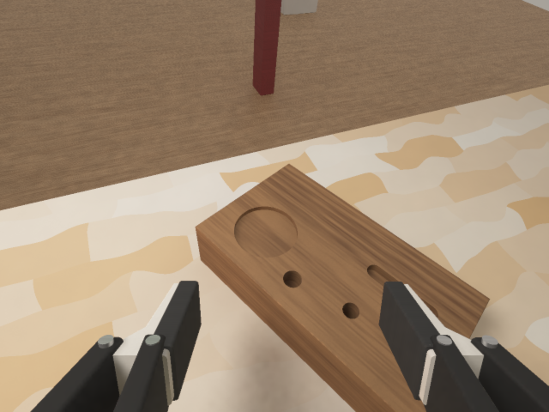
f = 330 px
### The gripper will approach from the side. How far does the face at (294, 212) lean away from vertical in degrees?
89 degrees

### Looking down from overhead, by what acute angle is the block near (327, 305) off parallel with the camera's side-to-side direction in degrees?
43 degrees

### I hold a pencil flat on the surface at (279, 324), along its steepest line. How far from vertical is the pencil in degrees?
0 degrees

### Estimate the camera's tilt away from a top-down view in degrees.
41 degrees

